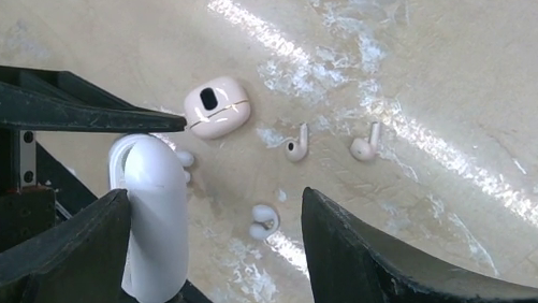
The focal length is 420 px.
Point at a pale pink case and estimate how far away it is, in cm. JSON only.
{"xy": [217, 107], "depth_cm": 33.6}
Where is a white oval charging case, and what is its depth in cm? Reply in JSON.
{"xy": [145, 168], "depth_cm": 15.1}
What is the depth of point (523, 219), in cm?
28.6
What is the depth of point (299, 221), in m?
0.334
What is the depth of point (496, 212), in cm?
29.1
